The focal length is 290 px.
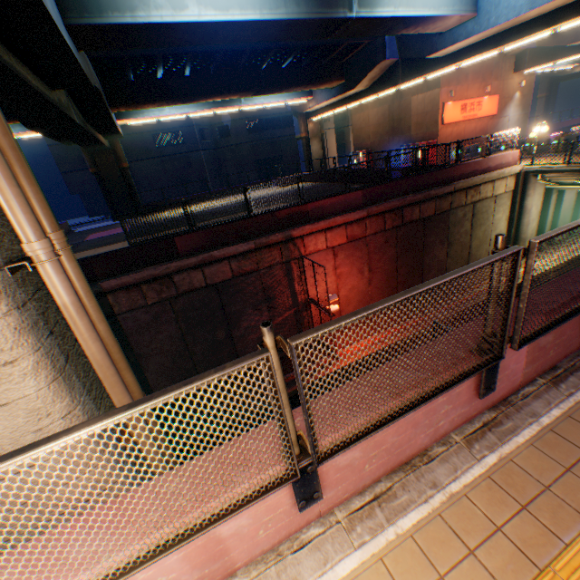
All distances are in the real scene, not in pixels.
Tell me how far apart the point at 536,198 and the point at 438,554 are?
77.0 feet

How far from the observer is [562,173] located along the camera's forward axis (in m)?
16.7

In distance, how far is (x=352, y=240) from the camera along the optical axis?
1490 centimetres

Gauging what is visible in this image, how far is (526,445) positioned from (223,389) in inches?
486

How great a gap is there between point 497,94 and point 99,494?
3692cm

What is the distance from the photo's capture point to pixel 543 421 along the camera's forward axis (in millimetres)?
3393

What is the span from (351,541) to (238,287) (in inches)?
438

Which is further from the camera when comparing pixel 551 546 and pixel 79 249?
pixel 79 249

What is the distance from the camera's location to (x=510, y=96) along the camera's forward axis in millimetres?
26953

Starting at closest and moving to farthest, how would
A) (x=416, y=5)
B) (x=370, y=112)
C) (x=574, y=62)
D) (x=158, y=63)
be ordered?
(x=416, y=5)
(x=158, y=63)
(x=370, y=112)
(x=574, y=62)

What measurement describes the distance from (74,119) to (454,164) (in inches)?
773

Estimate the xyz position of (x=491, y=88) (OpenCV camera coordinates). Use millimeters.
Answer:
(17893, -17893, 25734)

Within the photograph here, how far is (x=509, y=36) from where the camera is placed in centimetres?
1441

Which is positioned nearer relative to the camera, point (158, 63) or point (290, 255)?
point (290, 255)

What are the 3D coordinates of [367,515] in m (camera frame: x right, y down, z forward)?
(0.75, 2.19, 2.82)

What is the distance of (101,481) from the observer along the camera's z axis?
3.46m

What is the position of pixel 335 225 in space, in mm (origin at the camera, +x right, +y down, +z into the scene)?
(2200, -3114, 13938)

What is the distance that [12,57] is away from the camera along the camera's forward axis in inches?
304

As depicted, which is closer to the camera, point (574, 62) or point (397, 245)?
point (397, 245)

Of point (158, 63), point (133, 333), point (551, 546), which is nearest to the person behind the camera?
point (551, 546)

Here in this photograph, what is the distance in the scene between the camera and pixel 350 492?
295 cm

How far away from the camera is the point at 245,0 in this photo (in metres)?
10.2

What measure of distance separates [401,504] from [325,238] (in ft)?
40.1
